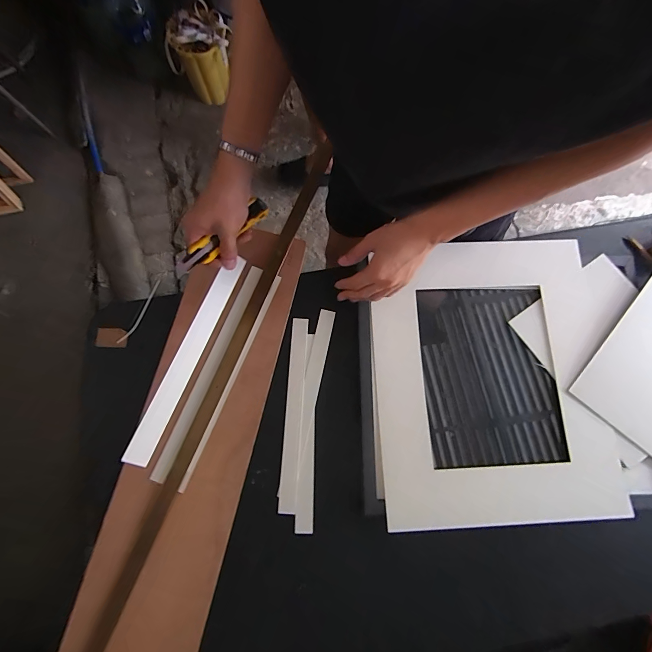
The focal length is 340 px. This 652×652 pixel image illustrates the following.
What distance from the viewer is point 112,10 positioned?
4.370 feet

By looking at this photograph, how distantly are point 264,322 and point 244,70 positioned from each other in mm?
335

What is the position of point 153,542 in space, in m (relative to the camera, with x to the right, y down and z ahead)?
(-0.249, 0.311, 0.491)

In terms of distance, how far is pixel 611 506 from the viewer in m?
0.499

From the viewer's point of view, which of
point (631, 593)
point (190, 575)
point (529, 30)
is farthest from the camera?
point (631, 593)

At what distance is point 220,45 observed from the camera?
1.301 meters

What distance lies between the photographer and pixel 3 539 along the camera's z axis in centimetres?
107.6

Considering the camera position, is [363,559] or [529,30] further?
[363,559]

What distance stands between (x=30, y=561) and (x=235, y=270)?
1.324m

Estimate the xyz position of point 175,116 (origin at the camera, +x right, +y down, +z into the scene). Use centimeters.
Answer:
(-66.4, -92.4, 150.7)

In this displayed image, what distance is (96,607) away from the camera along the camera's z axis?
18.41 inches

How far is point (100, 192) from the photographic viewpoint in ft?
4.510

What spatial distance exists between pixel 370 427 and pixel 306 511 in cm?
15.7

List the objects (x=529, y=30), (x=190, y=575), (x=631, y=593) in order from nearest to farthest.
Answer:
(x=529, y=30) → (x=190, y=575) → (x=631, y=593)

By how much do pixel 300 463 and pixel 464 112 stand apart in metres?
0.497

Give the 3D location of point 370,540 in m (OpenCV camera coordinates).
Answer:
(0.069, 0.335, 0.532)

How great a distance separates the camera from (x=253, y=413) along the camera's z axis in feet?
1.750

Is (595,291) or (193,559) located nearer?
(193,559)

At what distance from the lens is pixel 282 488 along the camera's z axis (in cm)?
51.4

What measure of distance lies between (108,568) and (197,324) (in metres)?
0.369

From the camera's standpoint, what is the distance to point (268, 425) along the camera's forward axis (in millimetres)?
533

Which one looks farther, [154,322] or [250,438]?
[154,322]

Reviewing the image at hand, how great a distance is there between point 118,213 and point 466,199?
1.423 metres
